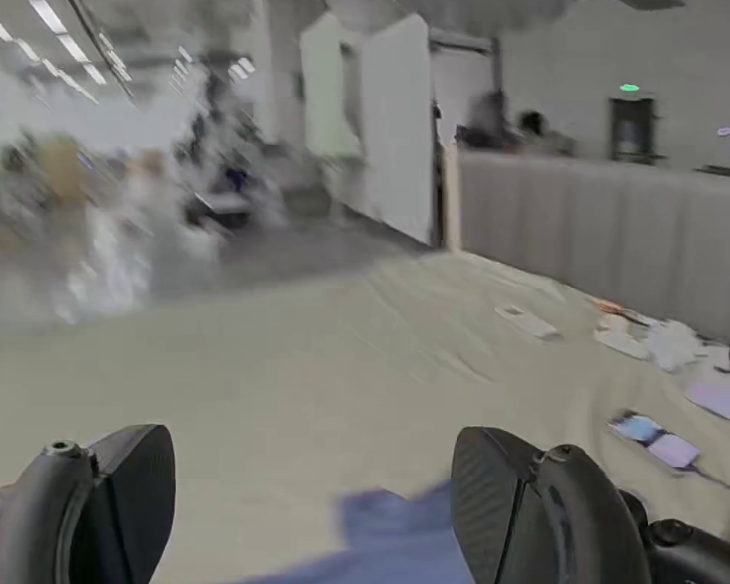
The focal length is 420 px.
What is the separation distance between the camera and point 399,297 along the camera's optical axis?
1318 millimetres

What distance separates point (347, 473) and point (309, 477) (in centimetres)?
5.4

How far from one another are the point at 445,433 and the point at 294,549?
307 millimetres

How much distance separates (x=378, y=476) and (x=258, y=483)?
17.1cm

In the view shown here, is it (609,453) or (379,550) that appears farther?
(609,453)

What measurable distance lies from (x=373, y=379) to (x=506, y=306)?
0.497m

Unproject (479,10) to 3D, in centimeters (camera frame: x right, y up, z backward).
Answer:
(42.5, 95.6, -122.6)

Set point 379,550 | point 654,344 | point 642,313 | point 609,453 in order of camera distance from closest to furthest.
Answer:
point 379,550
point 609,453
point 654,344
point 642,313

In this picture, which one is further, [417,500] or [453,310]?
[453,310]

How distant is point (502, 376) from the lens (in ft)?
2.663

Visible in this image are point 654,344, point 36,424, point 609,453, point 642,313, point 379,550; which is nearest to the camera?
point 379,550

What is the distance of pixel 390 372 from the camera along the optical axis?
867 mm

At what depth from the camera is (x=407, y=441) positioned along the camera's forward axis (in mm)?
651

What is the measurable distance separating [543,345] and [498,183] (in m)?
0.647

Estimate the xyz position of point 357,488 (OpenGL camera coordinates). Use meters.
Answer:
(-0.005, -0.274, -0.555)

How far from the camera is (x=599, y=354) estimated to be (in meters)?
0.831

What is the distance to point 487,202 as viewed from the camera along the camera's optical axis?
1415 mm

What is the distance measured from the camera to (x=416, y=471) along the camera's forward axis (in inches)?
22.94

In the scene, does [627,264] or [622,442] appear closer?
[622,442]

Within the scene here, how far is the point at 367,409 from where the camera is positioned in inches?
29.43

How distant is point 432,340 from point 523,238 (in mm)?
534

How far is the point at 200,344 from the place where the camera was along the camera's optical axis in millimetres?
1061

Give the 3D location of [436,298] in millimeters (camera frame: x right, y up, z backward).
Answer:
(216, -22, -1276)
